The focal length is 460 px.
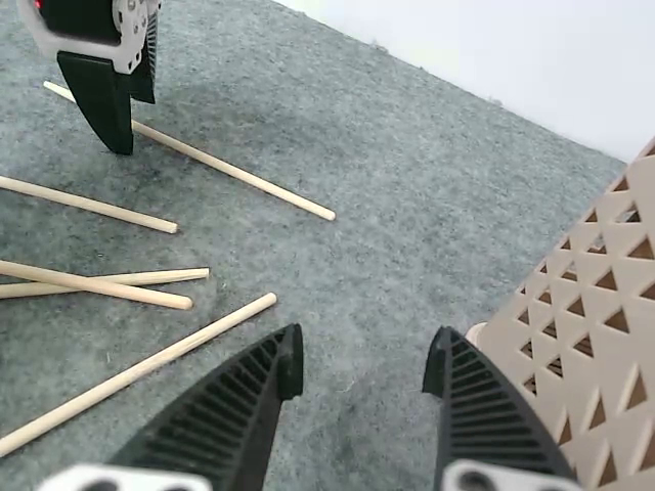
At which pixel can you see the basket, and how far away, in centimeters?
(583, 339), 14.0 centimeters

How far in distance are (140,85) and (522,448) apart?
235 millimetres

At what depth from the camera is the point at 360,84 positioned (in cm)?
30.7

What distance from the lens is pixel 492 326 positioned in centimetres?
20.5

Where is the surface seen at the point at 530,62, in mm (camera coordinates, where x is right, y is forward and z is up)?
(138, 310, 120)

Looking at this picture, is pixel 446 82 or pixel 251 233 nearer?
pixel 251 233

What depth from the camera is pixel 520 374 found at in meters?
0.166

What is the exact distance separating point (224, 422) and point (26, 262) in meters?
0.152

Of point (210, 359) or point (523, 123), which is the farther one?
point (523, 123)

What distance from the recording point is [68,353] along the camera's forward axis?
178mm

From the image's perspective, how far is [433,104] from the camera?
0.312 metres

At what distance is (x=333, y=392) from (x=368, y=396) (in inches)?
0.58

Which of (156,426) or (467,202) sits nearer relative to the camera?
(156,426)

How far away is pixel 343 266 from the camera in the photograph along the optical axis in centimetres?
22.1

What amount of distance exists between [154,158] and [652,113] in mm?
313

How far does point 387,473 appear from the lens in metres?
0.173

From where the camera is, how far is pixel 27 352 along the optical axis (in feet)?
0.583

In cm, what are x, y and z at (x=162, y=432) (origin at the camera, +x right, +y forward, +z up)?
(-3.0, 8.7, -3.5)
